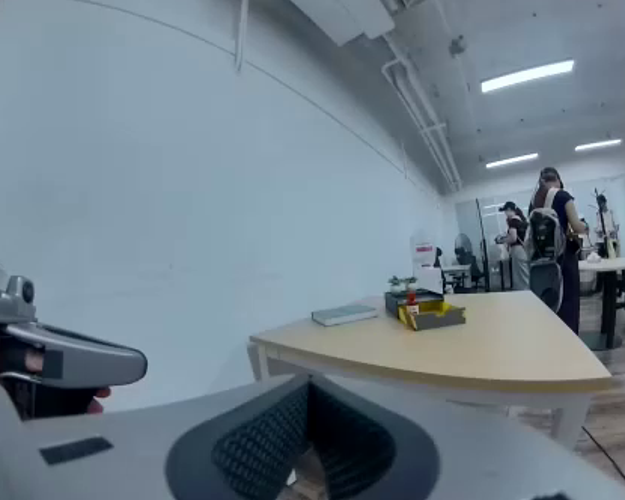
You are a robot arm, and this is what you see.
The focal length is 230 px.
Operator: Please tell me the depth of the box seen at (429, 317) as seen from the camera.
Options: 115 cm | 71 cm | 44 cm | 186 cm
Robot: 71 cm
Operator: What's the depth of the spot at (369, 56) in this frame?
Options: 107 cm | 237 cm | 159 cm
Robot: 237 cm
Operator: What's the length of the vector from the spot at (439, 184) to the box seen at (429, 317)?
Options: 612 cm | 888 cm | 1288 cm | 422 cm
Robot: 612 cm
